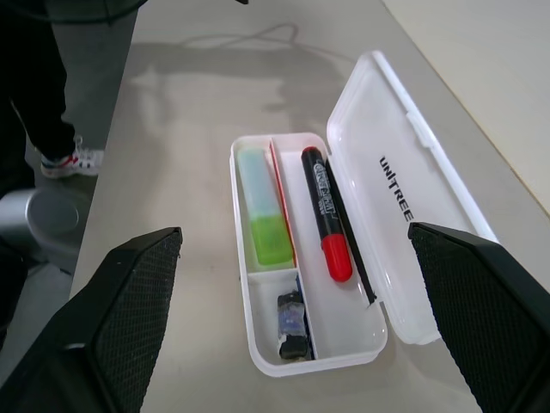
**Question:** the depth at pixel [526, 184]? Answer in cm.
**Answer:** Its depth is about 30.7 cm.

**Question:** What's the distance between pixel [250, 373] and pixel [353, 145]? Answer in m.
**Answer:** I'd say 0.195 m.

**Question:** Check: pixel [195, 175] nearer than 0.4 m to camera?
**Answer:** Yep

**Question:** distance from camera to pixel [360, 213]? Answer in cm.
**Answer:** Approximately 26.6 cm.

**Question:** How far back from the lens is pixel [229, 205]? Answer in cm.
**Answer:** 29.1 cm.

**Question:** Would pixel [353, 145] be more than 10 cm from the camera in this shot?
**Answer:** Yep

